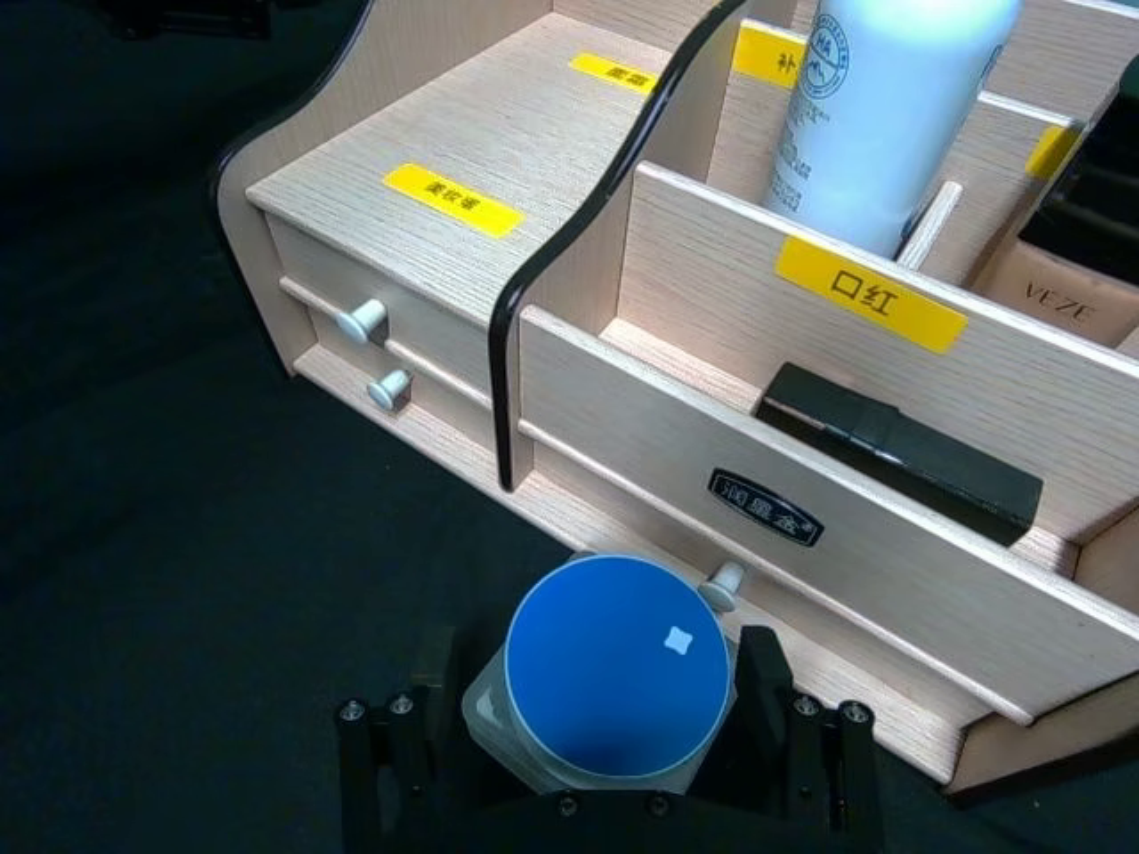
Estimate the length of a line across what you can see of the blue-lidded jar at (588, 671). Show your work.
True span ~ 5.3 cm
Edge pixels: (509, 623), (709, 745)
Apparent span = sqrt((709 - 509)**2 + (745 - 623)**2) = 234 px
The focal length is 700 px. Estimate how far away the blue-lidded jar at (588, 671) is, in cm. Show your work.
Depth = focal length * true span / apparent span = 700 * 5.3 / 234 = 15.9 cm
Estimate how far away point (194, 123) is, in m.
0.395
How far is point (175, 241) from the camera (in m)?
0.334
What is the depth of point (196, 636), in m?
0.219
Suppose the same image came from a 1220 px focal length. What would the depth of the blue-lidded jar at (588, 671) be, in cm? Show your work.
Depth = focal length * true span / apparent span = 1220 * 5.3 / 234 = 27.6 cm
